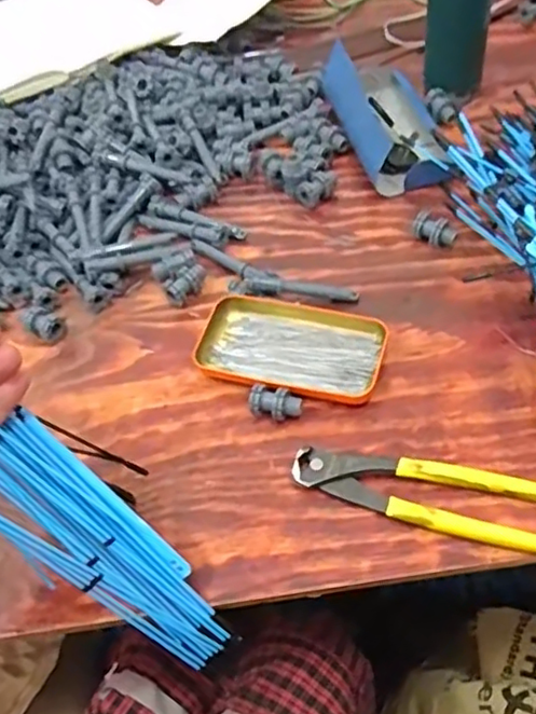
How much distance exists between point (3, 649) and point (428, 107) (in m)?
0.771

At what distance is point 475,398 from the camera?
0.492m

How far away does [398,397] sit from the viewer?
0.503 meters

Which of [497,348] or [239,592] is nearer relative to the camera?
[239,592]

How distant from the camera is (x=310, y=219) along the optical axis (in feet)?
2.096

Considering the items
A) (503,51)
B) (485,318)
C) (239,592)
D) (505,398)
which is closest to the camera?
(239,592)

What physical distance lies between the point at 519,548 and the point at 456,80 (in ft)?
1.616

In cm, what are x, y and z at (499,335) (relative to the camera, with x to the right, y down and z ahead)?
(18.9, -1.6, 52.8)

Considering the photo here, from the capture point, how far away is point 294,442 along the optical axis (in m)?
0.492

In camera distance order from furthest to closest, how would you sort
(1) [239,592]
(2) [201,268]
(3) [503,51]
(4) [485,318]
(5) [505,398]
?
(3) [503,51] → (2) [201,268] → (4) [485,318] → (5) [505,398] → (1) [239,592]

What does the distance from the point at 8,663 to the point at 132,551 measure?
49.4cm

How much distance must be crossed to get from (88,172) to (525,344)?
438 mm

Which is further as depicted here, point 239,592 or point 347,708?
point 347,708

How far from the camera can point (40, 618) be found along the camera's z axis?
444 millimetres

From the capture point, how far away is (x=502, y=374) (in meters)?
0.500

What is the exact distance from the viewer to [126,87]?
2.477 ft

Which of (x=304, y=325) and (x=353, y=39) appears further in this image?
(x=353, y=39)

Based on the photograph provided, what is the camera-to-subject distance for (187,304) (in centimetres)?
58.7

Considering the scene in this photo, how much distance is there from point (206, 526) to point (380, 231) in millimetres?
323

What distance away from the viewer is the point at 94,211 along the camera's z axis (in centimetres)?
65.2

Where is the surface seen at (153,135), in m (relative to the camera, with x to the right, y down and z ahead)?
(-0.110, -0.215, 0.695)

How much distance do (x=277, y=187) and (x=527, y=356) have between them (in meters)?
0.302

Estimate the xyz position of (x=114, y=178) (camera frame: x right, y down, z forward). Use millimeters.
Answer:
(-143, -167, 671)
